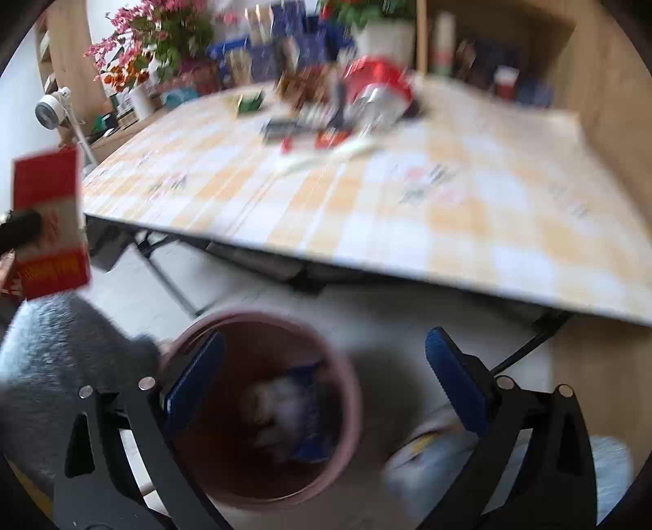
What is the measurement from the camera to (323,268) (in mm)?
161

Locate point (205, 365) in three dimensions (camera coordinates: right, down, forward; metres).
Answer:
(-0.048, 0.041, 0.085)

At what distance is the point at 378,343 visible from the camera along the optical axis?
0.61 metres

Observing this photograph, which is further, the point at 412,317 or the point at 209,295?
the point at 209,295

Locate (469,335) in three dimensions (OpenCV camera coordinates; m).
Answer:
(0.390, 0.202, 0.587)

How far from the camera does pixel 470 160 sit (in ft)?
0.73

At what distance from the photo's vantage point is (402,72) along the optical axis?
27.4 cm

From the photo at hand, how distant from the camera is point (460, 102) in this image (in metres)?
0.37

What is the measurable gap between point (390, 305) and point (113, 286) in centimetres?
112.9

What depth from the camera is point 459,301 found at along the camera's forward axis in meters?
0.65

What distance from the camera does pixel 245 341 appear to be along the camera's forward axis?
35.1cm

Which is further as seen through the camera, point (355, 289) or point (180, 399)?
point (355, 289)

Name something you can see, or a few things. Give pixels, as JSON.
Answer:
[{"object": "bin", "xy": [260, 411]}]

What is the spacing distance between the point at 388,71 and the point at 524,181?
23.0 centimetres

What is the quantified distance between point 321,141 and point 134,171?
32.1 centimetres

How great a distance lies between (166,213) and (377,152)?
22.2 centimetres

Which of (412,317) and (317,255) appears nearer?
(317,255)

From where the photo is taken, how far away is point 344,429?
223 millimetres
